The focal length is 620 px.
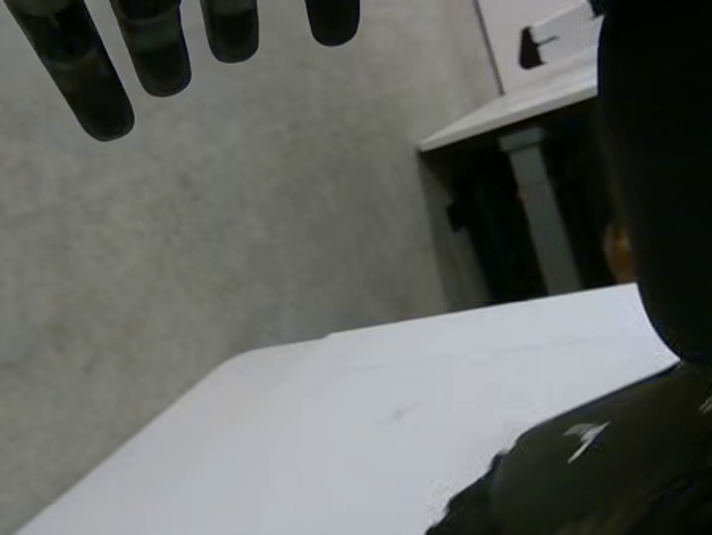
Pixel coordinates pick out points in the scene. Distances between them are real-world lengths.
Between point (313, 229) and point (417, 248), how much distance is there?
479 millimetres

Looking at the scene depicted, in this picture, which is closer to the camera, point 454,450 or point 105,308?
point 454,450

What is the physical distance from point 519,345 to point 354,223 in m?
0.788

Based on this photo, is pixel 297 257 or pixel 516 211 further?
pixel 516 211

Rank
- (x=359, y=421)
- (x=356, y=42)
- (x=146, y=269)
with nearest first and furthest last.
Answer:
(x=359, y=421) < (x=146, y=269) < (x=356, y=42)

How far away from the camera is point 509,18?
7.888 feet

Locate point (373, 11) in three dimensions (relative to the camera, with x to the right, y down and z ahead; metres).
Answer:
(0.046, -0.680, 1.668)

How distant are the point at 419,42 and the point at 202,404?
1.465 metres

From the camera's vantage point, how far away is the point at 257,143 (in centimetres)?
113.3

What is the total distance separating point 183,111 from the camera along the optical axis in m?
0.982

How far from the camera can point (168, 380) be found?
85.6 cm

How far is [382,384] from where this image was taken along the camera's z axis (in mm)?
655

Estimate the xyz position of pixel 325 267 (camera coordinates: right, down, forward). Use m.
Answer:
(-0.060, 0.000, 1.250)

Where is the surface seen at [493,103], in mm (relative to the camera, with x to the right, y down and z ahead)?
(500, -592, 2270)

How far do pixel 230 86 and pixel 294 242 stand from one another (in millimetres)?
299

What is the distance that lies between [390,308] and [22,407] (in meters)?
0.905

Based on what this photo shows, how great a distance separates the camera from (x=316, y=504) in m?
0.487

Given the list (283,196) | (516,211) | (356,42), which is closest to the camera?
(283,196)

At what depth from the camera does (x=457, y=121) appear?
2096 millimetres

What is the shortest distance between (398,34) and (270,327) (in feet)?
3.588

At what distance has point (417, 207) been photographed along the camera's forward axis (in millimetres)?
1690

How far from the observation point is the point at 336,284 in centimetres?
127.3

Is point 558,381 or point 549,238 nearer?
point 558,381
